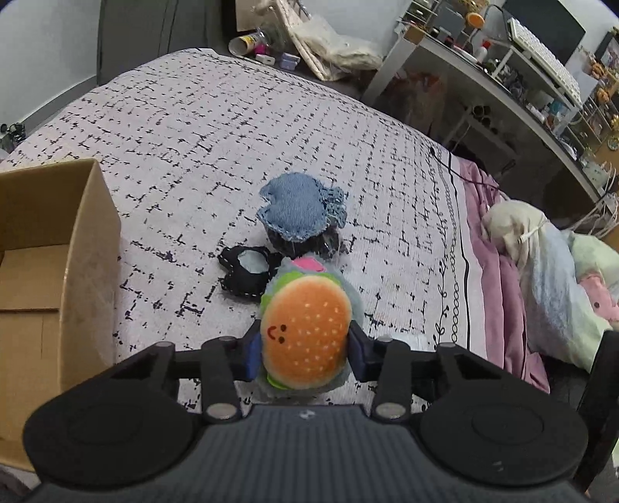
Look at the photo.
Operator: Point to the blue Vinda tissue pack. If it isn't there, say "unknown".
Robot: unknown
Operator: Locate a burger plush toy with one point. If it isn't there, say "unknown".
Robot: 308,333
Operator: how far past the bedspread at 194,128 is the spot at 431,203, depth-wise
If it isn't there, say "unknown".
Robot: ~7.3 centimeters
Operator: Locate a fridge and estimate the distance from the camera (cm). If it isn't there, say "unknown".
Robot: unknown
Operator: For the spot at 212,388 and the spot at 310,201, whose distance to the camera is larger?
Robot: the spot at 310,201
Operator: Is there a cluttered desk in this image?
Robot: yes
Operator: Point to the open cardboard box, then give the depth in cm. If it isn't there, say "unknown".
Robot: 66,271, 11.1 centimeters
